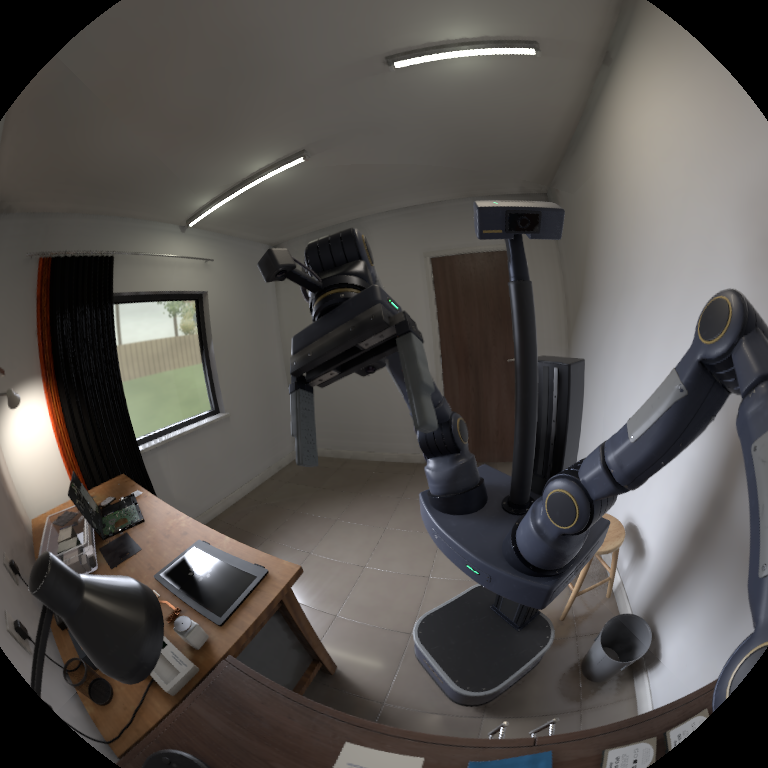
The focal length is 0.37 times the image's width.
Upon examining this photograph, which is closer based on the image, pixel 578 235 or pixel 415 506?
pixel 578 235

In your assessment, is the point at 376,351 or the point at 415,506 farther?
the point at 415,506

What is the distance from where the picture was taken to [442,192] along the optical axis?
200.4 cm

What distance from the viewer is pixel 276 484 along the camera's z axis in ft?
8.472

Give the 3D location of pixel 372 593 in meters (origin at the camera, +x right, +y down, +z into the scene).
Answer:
(-0.064, 1.161, 1.254)

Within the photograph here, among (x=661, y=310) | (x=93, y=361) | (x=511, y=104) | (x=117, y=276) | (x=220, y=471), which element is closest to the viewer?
(x=661, y=310)

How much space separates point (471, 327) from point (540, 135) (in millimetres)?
1688

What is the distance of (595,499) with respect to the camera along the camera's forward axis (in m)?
0.298

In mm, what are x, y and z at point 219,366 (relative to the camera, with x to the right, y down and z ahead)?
(-1478, -157, 2222)

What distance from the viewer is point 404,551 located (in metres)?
1.580

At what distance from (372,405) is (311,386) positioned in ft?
8.439

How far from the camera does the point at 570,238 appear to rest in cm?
160.7

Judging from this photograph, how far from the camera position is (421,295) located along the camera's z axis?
245.2 centimetres

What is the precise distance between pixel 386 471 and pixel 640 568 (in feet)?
7.616

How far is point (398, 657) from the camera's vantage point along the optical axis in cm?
83.2

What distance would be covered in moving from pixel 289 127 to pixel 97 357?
5.848ft

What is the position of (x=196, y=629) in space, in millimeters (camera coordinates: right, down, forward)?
(-420, 549, 351)

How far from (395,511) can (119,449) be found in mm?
2082

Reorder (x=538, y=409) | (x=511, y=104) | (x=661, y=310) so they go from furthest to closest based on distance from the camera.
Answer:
(x=511, y=104), (x=661, y=310), (x=538, y=409)

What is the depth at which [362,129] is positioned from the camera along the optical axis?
1.105 meters

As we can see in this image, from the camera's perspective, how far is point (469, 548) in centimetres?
50.3

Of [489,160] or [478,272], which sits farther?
[478,272]

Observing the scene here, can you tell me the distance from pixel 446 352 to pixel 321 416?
1.549 m
